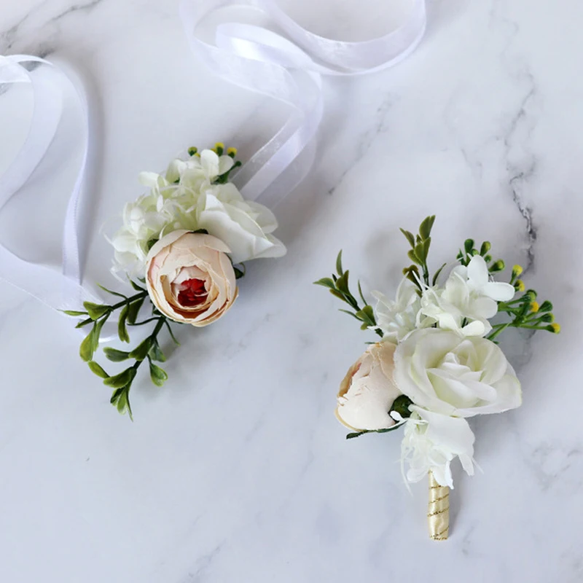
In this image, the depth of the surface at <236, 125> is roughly 44.1 cm.
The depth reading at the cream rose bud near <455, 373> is 35.1 cm.
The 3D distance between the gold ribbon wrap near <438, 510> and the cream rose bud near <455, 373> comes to 6.9 cm.
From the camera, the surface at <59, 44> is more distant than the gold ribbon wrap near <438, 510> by 7.5 cm.
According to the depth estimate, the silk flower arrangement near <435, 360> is 35.7 cm from the camera.
